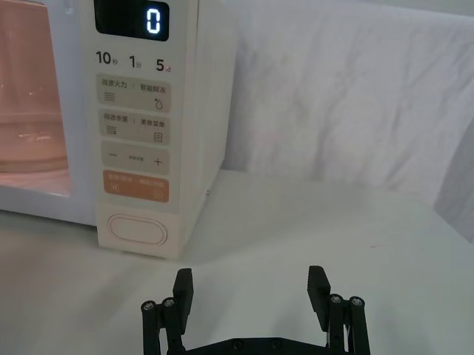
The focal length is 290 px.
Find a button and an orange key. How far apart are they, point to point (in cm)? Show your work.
Button: pixel (139, 229), depth ≈ 27.0 cm
Orange key: pixel (135, 186), depth ≈ 25.1 cm
Offset in the image plane ≈ 4.1 cm
Depth offset = 27.0 − 25.1 = 1.9 cm
Distance = √(offset in the image plane² + depth offset²) = √(4.1² + 1.9²) = 4.5 cm
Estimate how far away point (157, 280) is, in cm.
27.2
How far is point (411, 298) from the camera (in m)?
0.293
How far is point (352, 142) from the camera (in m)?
0.580
